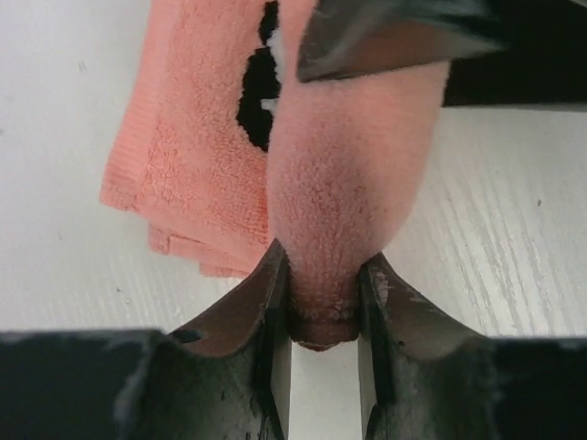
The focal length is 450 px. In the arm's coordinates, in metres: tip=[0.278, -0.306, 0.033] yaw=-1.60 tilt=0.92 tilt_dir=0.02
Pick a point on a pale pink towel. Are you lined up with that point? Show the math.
Pale pink towel: pixel (343, 160)
Going straight down, the gripper lands at: (330, 242)
Offset right in the picture ≈ 0.006 m
Offset up in the picture ≈ 0.025 m
Picture right, in the arm's axes = (cos(yaw), sin(yaw)) = (cos(-1.60), sin(-1.60)) = (-0.029, -1.000)
Picture up, in the arm's axes = (-sin(yaw), cos(yaw)) = (1.000, -0.029)
Move = offset right · picture right + offset up · picture up = 0.006 · (-0.029, -1.000) + 0.025 · (1.000, -0.029) = (0.025, -0.007) m
Target = tip + move = (0.278, -0.306) + (0.025, -0.007) = (0.303, -0.313) m
Length of the move = √(0.025² + (-0.007)²) = 0.026 m
Lined up (within 0.02 m)? 0.026 ≥ 0.02, so no
